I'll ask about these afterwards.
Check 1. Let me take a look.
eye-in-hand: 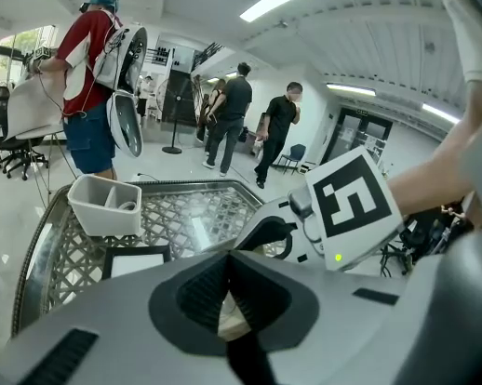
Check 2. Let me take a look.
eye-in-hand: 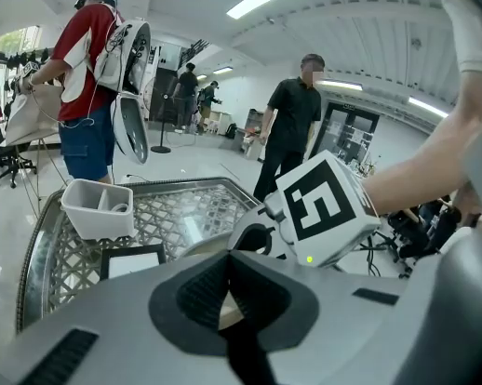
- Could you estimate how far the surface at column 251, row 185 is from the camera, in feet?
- 7.5 ft.
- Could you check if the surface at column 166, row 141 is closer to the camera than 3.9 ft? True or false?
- False.
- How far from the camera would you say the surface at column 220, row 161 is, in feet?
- 9.3 ft.
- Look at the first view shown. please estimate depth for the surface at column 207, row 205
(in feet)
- 1.3 ft.
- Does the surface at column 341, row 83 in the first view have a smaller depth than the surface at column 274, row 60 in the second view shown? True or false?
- True.
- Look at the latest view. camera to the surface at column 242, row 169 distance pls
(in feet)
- 9.3 ft.
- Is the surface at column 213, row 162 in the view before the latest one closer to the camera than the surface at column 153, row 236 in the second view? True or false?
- False.
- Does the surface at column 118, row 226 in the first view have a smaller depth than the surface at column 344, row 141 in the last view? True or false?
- True.
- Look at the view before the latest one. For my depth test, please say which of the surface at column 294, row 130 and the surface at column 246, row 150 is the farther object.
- The surface at column 246, row 150.
